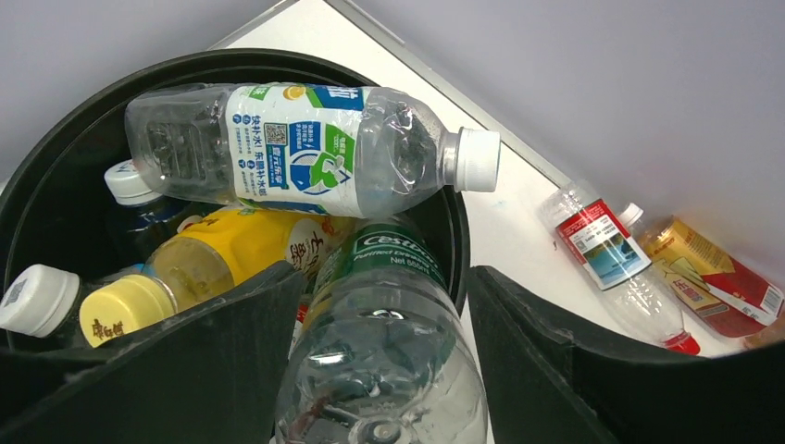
**A pointer held at the red-label bottle at pixel (602, 245) should indicate the white-capped bottle at pixel (296, 153). Which way in the image does it aim horizontally, right or left?**
left

**In standard image pixel coordinates, would the check x(the red-label bottle at pixel (602, 245)) > x(the white-capped bottle at pixel (296, 153)) pass?**
yes

